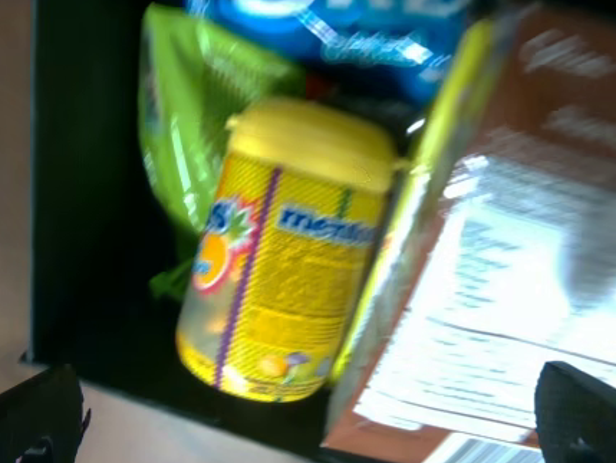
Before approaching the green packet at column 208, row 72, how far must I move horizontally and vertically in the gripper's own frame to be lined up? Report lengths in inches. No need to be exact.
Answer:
1 inch left / 2 inches up
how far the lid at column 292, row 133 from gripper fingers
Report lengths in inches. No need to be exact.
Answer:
3 inches
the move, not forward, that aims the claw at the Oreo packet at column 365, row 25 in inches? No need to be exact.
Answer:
1 inch right, 3 inches up
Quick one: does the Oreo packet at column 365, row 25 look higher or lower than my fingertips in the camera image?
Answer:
higher
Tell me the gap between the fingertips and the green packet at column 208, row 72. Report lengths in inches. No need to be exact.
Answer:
5 inches
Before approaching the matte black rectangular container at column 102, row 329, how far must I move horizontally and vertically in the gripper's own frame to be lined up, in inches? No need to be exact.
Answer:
3 inches left / 2 inches down
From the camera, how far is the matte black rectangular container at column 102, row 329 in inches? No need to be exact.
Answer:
8 inches
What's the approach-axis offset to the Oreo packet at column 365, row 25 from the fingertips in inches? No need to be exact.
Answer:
3 inches
